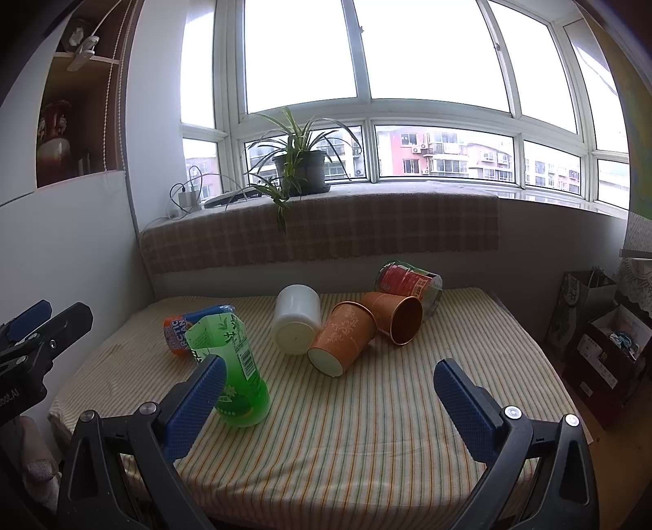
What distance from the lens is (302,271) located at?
56.8 centimetres

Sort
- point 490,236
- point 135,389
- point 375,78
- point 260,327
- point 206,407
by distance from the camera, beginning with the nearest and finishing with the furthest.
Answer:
point 206,407, point 135,389, point 260,327, point 490,236, point 375,78

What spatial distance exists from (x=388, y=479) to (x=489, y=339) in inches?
10.50

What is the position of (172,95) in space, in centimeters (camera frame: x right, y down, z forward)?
(-57.9, -69.8, 59.6)

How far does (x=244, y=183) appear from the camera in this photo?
1.232m

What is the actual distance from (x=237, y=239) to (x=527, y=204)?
70.2 centimetres

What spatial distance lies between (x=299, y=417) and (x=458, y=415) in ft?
0.721

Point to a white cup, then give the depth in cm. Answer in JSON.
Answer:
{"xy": [296, 318], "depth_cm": 33.0}

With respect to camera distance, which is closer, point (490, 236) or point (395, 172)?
point (490, 236)

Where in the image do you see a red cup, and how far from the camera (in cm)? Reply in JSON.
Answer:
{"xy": [388, 314], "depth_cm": 33.4}

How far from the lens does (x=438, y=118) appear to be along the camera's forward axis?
998 millimetres

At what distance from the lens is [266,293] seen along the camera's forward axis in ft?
1.966

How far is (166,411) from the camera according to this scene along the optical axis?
2.49 inches

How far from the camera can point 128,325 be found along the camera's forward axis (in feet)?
1.514

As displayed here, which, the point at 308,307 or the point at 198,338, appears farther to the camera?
the point at 308,307

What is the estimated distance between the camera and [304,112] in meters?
1.052

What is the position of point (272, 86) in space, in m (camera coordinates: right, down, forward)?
(-0.294, -1.047, 1.009)

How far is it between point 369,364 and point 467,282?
367 millimetres

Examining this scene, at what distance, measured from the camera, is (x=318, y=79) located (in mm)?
984
